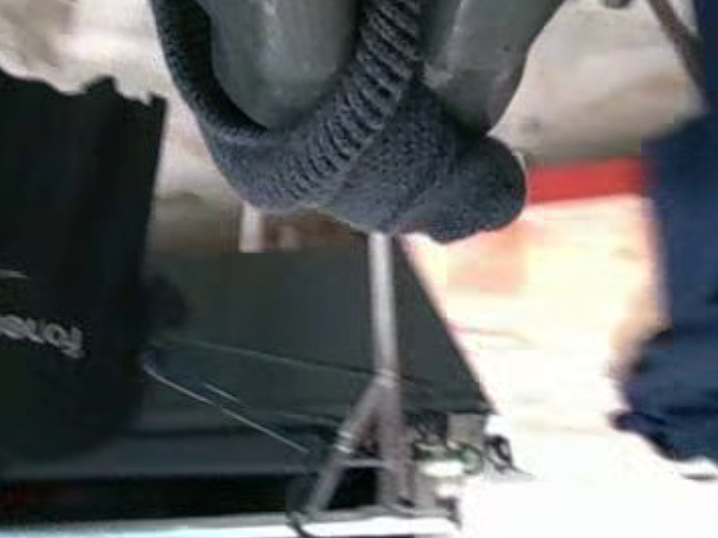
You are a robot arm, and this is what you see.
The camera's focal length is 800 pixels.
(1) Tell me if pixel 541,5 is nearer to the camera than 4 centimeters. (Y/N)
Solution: N
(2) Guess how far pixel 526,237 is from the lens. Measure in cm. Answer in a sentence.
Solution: Relative to the camera, pixel 526,237 sits at a depth of 41.8 centimeters.
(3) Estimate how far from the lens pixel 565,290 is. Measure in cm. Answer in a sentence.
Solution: In camera coordinates, pixel 565,290 has a depth of 47.3 centimeters.
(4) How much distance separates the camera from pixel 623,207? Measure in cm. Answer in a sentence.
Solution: Along the camera's viewing axis, pixel 623,207 is 37.9 centimeters out.
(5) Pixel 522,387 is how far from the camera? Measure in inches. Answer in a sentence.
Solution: Measured from the camera, pixel 522,387 is 25.7 inches away.
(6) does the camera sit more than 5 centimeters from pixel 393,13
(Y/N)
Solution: Y
